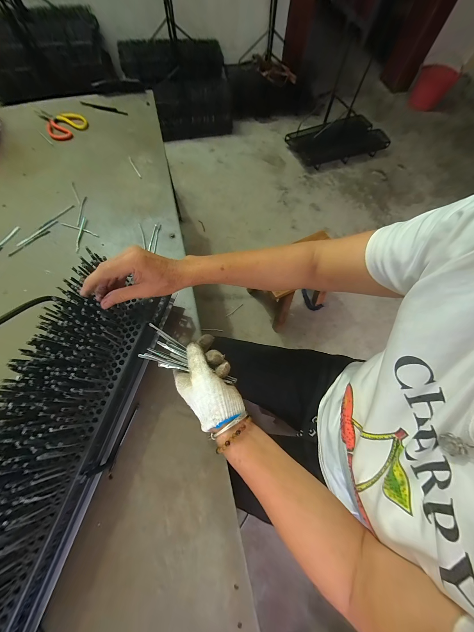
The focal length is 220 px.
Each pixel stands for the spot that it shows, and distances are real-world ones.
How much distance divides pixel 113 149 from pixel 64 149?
0.14 m

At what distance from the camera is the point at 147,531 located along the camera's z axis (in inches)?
12.90

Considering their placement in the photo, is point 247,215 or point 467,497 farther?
point 247,215

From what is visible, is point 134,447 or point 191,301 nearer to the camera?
point 134,447

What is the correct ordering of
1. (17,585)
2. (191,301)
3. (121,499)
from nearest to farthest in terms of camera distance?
(17,585) → (121,499) → (191,301)

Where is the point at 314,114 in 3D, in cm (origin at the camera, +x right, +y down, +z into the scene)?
(58.1, -151.5, 164.4)

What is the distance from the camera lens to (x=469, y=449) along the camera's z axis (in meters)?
0.17

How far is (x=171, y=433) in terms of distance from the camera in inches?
14.61

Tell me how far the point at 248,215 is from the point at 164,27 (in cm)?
126.9

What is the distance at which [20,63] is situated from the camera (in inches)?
45.13

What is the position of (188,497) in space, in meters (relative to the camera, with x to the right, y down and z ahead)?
(-0.076, 0.284, 0.342)

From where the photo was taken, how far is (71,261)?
519 millimetres

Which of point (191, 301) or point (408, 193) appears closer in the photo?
point (191, 301)

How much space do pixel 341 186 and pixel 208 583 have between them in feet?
5.95

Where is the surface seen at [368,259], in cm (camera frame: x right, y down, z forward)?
(15.8, -6.8, 26.2)

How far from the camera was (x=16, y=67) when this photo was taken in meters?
1.15

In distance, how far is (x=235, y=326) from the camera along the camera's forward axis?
1.04 m

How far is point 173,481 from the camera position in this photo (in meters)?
0.35

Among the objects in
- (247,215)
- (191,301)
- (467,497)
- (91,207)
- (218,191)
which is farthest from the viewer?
(218,191)

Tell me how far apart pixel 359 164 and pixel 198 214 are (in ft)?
3.98

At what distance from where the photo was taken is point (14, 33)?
1.07 metres

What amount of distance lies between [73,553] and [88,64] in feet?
6.54

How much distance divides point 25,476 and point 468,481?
0.43 metres
